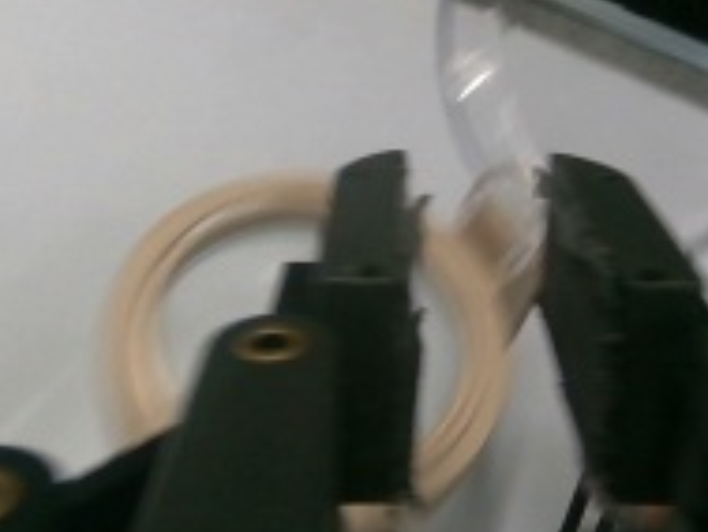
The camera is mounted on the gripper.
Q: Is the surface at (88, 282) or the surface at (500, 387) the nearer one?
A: surface at (500, 387)
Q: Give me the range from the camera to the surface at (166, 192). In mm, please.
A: 293
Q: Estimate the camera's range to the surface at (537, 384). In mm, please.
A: 272
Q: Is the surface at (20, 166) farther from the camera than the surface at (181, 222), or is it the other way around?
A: surface at (20, 166)
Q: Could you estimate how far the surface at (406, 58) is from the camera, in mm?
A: 357
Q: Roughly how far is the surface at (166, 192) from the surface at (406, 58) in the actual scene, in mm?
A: 128
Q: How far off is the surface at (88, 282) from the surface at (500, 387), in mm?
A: 157
